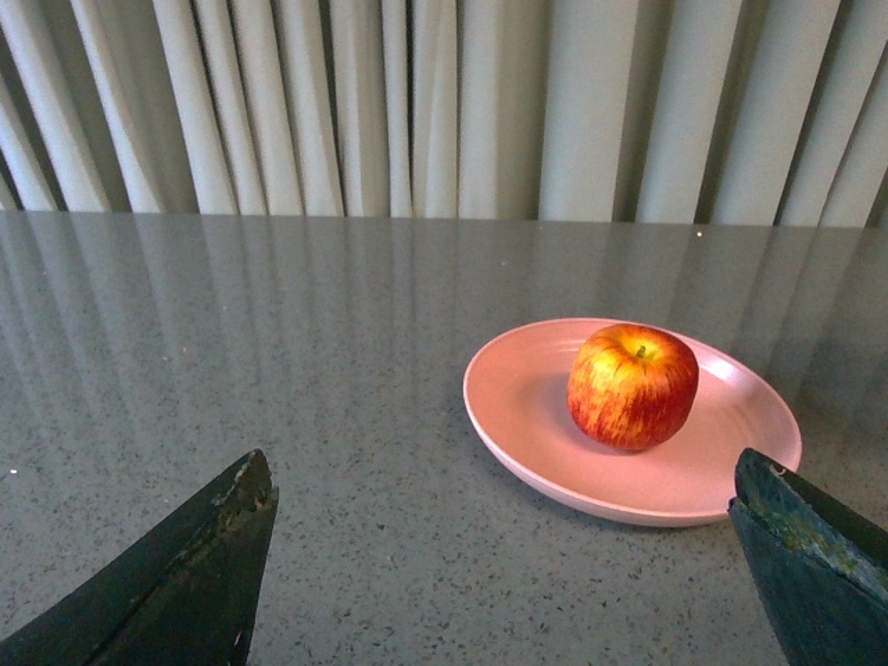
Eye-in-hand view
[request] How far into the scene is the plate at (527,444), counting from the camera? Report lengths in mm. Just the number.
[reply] 331
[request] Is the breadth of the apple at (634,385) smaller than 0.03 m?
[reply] no
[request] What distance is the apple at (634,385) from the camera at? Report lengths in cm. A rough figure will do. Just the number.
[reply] 29
